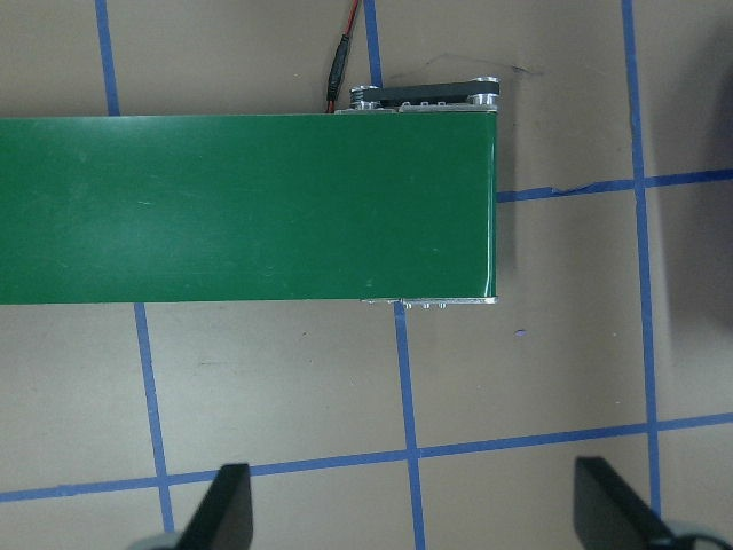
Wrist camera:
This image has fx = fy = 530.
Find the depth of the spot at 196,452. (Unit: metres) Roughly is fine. It's 0.52 m away.
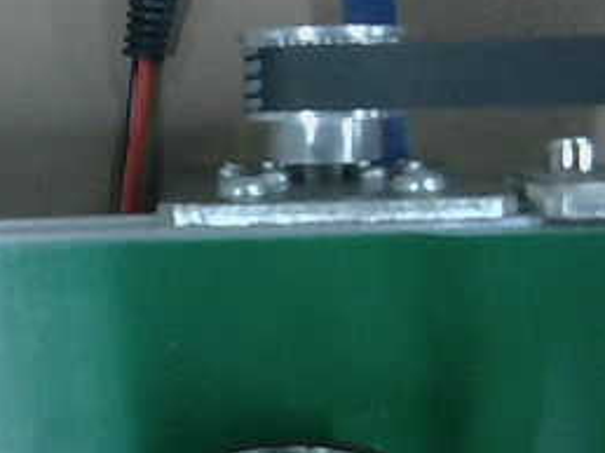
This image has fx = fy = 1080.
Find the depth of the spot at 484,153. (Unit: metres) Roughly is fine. It's 0.22 m away.
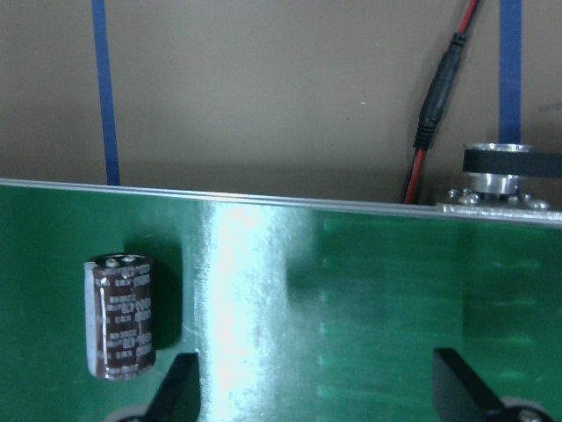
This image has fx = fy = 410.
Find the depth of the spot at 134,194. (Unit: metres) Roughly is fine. It's 0.20 m away.
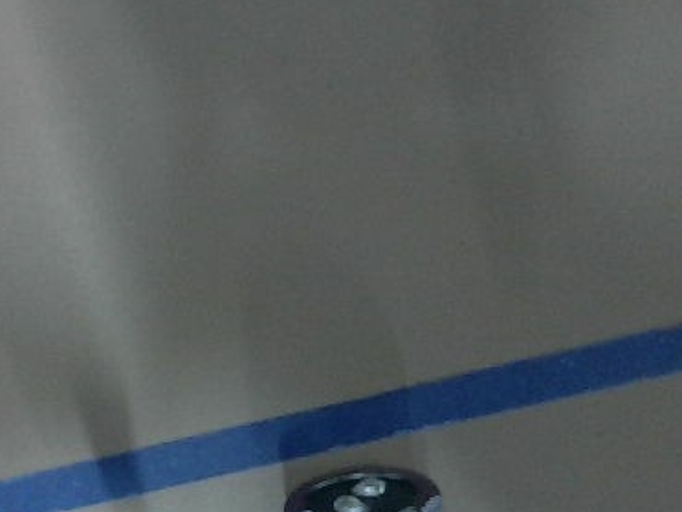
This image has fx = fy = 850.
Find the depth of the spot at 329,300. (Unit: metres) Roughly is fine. It's 0.17 m away.
